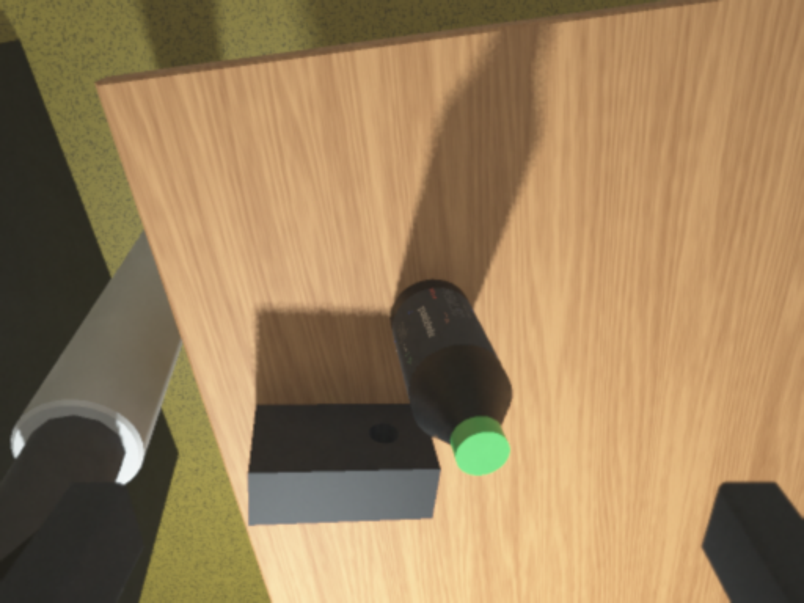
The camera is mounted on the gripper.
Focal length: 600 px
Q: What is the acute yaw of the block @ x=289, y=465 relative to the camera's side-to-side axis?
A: 6 degrees
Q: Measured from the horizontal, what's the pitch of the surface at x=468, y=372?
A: 59 degrees
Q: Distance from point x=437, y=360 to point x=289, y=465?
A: 13.9 cm
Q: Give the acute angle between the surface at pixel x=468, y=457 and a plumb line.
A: 90 degrees
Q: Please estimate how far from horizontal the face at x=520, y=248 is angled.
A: 0 degrees
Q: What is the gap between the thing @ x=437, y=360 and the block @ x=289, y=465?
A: 5.1 cm
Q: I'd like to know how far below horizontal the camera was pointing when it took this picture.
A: 61 degrees
